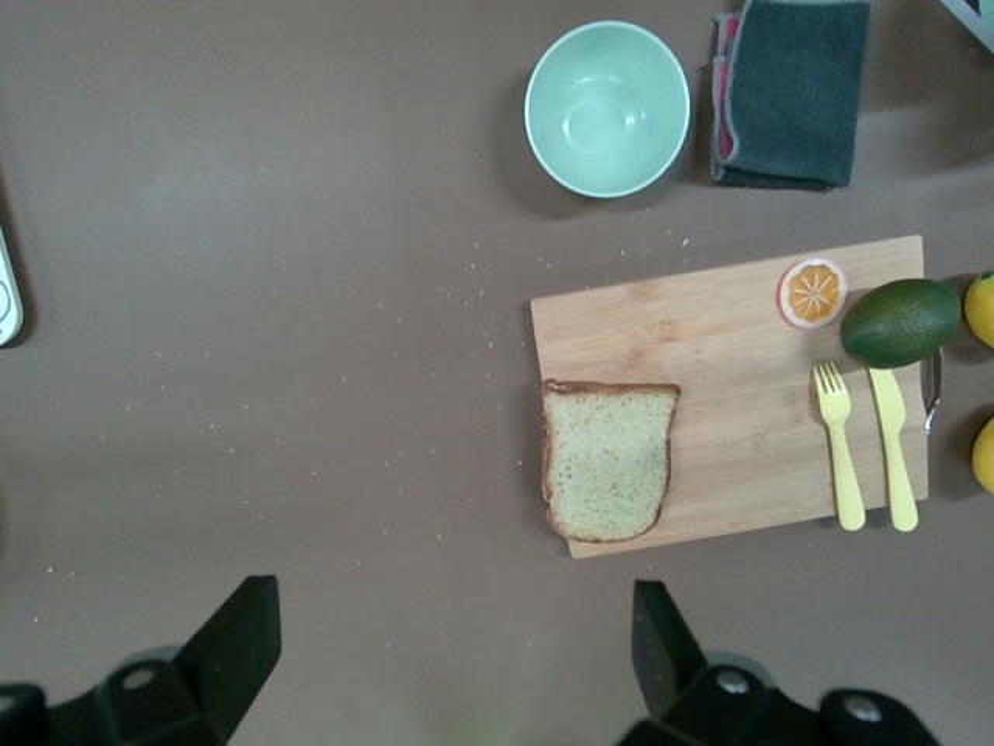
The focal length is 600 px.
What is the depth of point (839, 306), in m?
0.496
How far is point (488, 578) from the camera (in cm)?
56.4
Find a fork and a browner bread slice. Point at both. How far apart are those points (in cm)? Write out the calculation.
Fork: pixel (833, 397), depth: about 50.5 cm
Browner bread slice: pixel (606, 454), depth: about 50.7 cm
Offset in the image plane: about 19.8 cm
Depth offset = 50.7 - 50.5 = 0.2 cm
Straight-line distance = sqrt(offset in the image plane^2 + depth offset^2) = sqrt(19.8^2 + 0.2^2) = 19.8 cm
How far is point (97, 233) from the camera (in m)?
0.496
